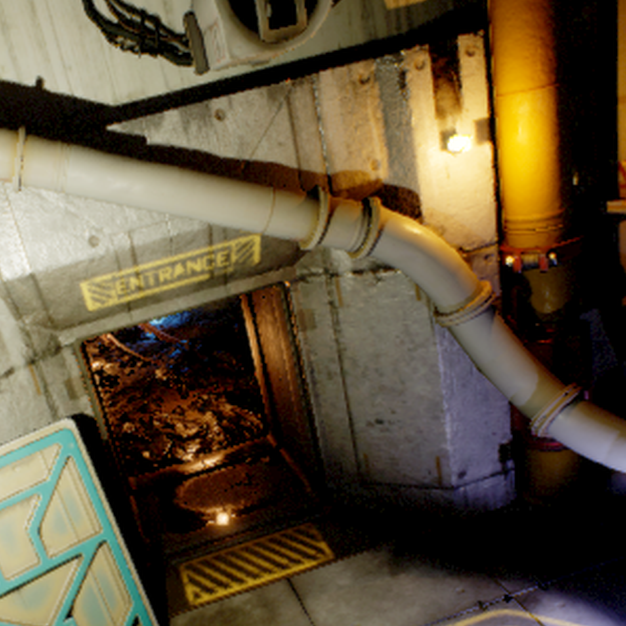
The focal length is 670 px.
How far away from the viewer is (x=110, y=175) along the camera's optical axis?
4486mm

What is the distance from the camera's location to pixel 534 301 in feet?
19.5

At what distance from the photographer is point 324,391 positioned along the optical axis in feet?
20.8

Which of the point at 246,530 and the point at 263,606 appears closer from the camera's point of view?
the point at 263,606

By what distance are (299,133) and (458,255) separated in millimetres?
1538

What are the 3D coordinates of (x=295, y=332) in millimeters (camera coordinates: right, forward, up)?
(-203, 6274, -208)

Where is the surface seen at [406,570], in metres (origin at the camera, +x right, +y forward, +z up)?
(0.78, 5.83, -2.25)

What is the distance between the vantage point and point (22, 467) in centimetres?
469

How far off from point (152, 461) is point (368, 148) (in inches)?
186

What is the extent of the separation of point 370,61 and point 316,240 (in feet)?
4.54

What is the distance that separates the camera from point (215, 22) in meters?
4.66

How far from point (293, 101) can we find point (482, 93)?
4.72 ft

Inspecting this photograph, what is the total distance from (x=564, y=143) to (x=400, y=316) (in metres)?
1.72

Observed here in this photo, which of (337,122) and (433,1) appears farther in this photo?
(433,1)

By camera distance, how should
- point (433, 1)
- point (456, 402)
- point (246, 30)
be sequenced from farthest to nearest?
1. point (456, 402)
2. point (433, 1)
3. point (246, 30)

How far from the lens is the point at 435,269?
5.37 meters

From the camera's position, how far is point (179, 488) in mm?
7558

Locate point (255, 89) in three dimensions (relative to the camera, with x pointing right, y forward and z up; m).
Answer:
(-0.46, 5.05, 1.58)

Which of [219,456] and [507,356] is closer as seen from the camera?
[507,356]

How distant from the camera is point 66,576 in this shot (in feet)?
15.7

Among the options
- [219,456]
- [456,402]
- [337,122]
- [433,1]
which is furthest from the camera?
[219,456]

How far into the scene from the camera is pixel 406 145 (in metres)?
5.46

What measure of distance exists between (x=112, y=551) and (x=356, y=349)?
8.94 feet
